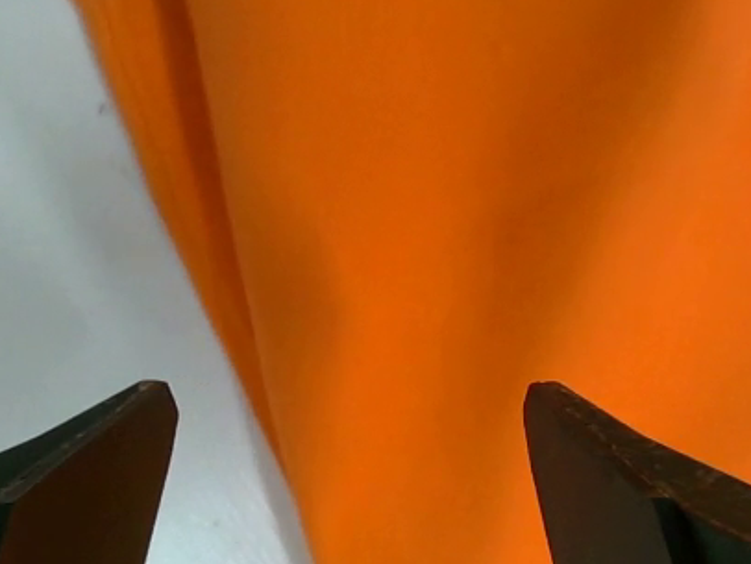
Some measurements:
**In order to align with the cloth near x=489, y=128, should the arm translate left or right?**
Right

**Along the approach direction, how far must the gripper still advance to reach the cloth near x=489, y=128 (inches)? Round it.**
4 inches

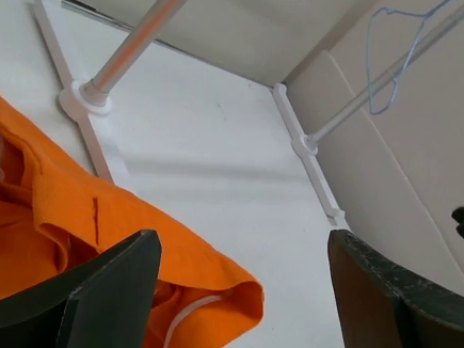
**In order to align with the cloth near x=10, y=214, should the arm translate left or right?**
Left

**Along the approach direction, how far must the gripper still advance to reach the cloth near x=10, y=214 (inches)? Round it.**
4 inches

